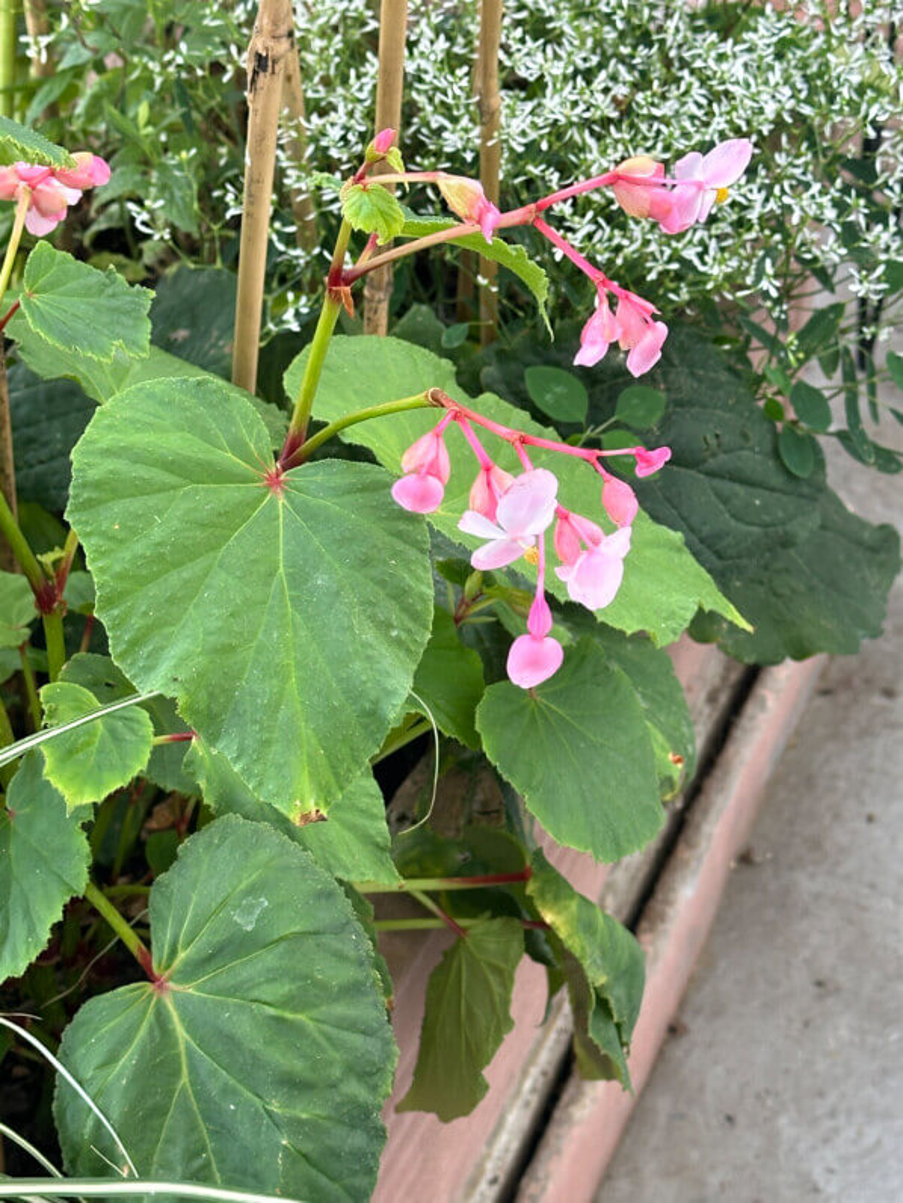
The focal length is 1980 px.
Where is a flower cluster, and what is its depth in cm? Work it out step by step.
Location: (634, 201)
Opposite edges: (486, 240), (743, 171)
Span in the image = sqrt((743 - 486)^2 + (240 - 171)^2) = 266 px
Physical span ≈ 7.8 cm
Depth = focal length * physical span / span in the image = 1980 * 7.8 / 266 = 58.1 cm
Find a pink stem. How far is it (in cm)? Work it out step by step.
Location: (527, 438)
Opposite edges: (431, 399), (644, 450)
Span in the image = sqrt((644 - 431)^2 + (450 - 399)^2) = 219 px
Physical span ≈ 6.2 cm
Depth = focal length * physical span / span in the image = 1980 * 6.2 / 219 = 56.1 cm
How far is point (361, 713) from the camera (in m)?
0.585
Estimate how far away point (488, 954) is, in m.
0.798
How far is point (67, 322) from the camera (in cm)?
65.6
